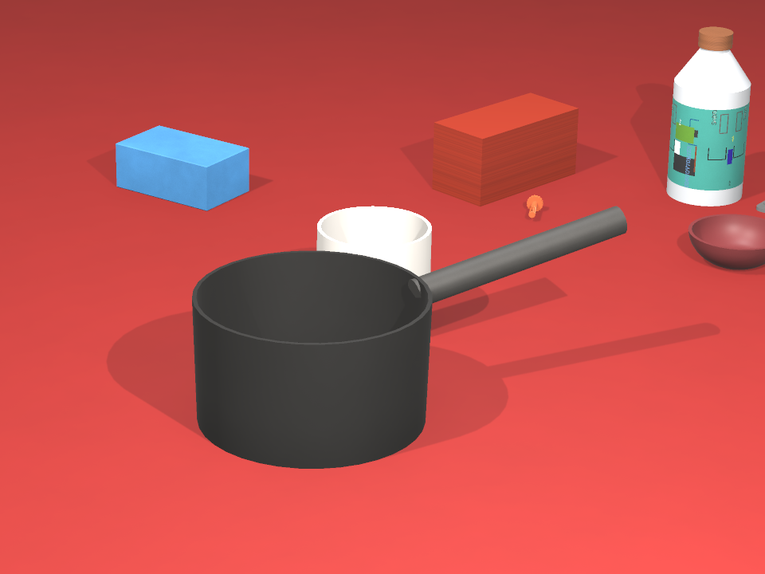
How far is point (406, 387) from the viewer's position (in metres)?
1.695

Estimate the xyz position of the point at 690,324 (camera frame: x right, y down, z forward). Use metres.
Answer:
(0.243, 0.030, 1.926)

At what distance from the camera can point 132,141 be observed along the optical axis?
7.134 ft

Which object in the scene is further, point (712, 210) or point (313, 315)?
point (712, 210)

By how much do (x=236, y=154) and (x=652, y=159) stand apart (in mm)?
403

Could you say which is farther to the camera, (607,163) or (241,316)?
(607,163)

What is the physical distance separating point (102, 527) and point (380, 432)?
0.211 meters

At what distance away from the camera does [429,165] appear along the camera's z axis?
88.75 inches

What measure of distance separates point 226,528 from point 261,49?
1.055 metres

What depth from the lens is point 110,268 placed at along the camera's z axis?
79.16 inches

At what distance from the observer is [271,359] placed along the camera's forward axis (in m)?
1.654

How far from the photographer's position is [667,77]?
2.512 meters

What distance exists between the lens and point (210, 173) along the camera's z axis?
2.126 m

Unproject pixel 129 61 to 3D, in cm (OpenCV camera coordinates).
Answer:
(-26.2, -23.3, 252.7)

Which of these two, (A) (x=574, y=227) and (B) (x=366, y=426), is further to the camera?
(A) (x=574, y=227)

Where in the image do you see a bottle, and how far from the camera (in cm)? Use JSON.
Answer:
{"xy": [709, 124], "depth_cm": 214.0}

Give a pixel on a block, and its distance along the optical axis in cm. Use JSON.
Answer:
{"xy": [504, 148], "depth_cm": 215.9}

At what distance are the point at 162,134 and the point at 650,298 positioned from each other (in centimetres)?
49.3

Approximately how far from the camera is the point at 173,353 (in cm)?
185.7
